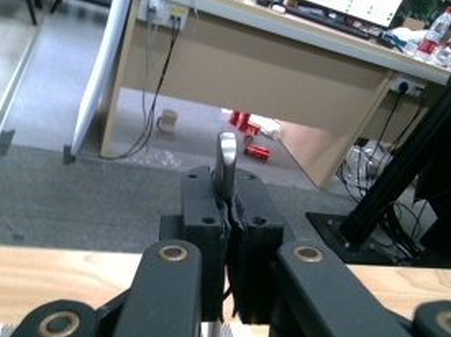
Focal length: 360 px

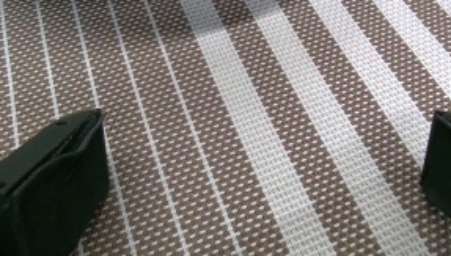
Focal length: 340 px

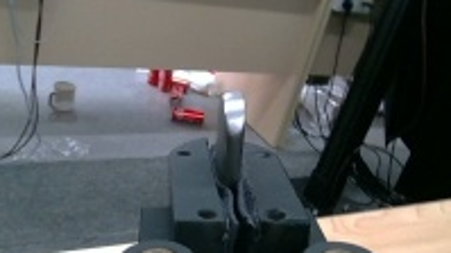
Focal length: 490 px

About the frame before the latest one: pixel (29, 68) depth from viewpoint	12 cm.
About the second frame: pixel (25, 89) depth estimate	11 cm.
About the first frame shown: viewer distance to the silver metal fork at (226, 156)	9 cm.
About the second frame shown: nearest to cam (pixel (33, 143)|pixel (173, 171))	Pixel (33, 143).
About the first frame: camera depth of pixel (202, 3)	125 cm.
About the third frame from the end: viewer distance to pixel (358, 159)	233 cm.
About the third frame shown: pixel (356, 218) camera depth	52 cm.
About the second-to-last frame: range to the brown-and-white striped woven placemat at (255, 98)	11 cm.
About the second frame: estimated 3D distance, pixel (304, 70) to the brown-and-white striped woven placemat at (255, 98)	2 cm.
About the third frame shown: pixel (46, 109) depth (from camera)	190 cm.
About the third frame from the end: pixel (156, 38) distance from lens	127 cm.
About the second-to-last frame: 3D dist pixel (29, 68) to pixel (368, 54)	12 cm.
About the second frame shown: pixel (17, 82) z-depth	11 cm.
